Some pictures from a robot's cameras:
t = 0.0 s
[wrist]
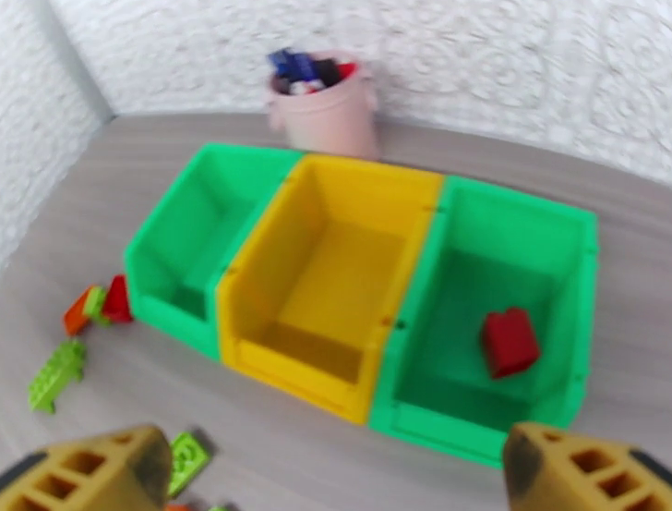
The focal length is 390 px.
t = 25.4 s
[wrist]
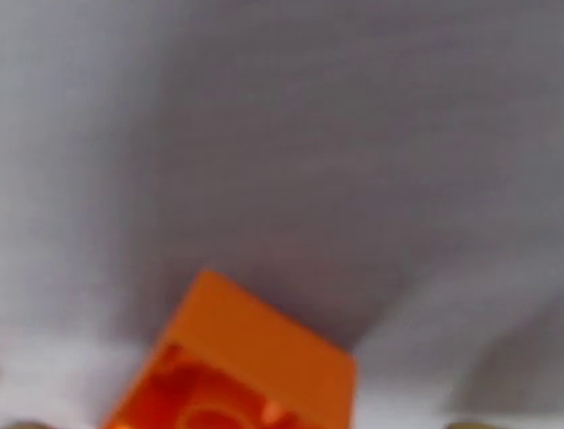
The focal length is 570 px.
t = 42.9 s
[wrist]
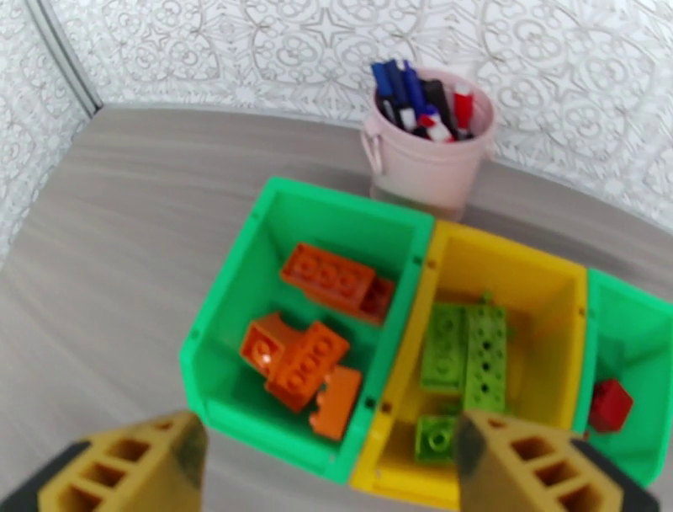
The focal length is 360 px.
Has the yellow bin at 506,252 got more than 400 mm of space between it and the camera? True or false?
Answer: false
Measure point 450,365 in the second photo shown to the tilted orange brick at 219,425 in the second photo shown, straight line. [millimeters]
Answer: The Euclidean distance from point 450,365 in the second photo shown to the tilted orange brick at 219,425 in the second photo shown measures 42 mm.
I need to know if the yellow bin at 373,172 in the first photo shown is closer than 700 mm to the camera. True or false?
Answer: true
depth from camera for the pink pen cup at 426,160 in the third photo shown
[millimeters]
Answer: The picture puts the pink pen cup at 426,160 in the third photo shown at a depth of 220 mm.
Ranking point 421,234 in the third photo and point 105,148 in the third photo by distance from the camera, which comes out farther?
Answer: Given point 421,234 in the third photo and point 105,148 in the third photo, the farther one from the lens is point 105,148 in the third photo.
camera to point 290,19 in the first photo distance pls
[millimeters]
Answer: The distance from the camera to point 290,19 in the first photo is 396 mm.
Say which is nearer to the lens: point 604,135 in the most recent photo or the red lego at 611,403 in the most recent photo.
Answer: From the camera's viewpoint, the closer of point 604,135 in the most recent photo and the red lego at 611,403 in the most recent photo is the red lego at 611,403 in the most recent photo.
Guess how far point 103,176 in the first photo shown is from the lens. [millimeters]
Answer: Measured from the camera, point 103,176 in the first photo shown is 537 mm away.
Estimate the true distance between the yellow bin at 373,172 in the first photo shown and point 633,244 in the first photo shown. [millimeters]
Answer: Point 633,244 in the first photo shown lies at a distance from the yellow bin at 373,172 in the first photo shown of about 268 mm.
